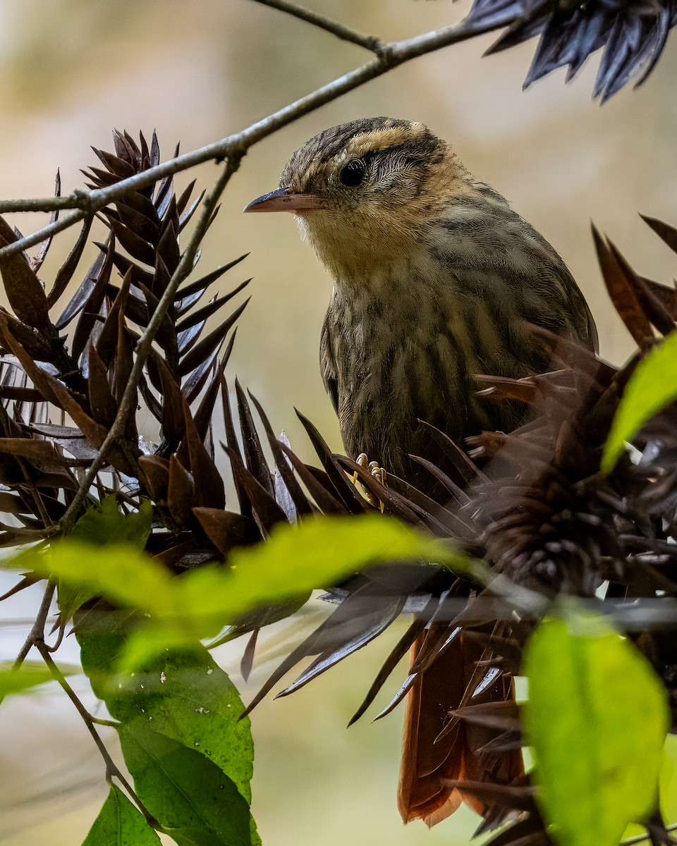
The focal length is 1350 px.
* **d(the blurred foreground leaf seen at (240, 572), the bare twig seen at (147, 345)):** 6.5 centimeters
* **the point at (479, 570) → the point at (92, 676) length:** 7.2 centimeters
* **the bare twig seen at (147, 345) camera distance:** 24.5 centimeters
